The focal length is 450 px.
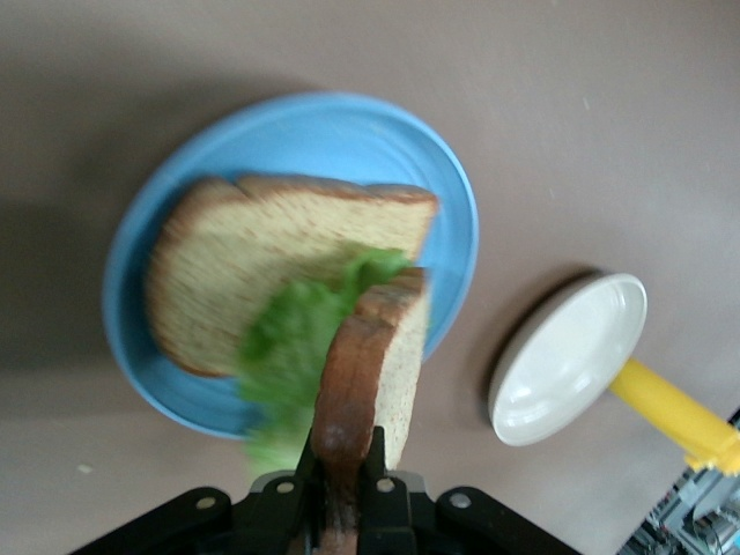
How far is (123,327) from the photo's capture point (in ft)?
0.647

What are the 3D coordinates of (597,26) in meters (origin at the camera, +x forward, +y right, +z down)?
(0.277, 0.139, -0.160)

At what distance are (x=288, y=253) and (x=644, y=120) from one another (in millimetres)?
303

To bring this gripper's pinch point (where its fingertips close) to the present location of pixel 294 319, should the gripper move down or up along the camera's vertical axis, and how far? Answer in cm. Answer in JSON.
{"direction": "up", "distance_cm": 4.4}

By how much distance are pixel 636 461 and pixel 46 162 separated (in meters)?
1.042

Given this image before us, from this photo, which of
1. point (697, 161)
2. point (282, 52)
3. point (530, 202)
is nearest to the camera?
point (282, 52)

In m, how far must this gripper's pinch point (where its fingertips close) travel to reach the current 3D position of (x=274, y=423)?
0.096

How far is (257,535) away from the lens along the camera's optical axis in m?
0.090

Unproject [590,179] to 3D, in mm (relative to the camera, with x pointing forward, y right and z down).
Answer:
(350, 170, -81)

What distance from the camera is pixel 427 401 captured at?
0.391 metres

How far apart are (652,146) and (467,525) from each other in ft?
1.246

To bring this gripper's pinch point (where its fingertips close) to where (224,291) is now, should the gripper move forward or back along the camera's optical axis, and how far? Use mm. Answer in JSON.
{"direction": "forward", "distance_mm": 53}

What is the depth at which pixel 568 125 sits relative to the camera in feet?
1.010

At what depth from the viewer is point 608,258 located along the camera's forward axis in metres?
0.422

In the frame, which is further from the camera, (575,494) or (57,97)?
(575,494)

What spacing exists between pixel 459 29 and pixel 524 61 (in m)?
0.053

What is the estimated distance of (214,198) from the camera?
196 millimetres

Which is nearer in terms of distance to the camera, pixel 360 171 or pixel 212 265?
pixel 212 265

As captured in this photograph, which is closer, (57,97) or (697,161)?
(57,97)

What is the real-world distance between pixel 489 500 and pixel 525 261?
277mm

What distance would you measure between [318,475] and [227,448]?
196 mm

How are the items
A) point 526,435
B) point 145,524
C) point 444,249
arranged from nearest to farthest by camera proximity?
point 145,524 < point 444,249 < point 526,435

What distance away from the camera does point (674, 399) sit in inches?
19.57

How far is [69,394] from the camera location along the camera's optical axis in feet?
0.742

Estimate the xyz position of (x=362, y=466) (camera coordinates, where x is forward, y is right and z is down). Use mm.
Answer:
(131, -3, 54)

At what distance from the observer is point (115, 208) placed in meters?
0.195

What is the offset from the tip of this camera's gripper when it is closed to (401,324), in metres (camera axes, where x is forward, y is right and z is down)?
(-0.015, 0.020, -0.048)
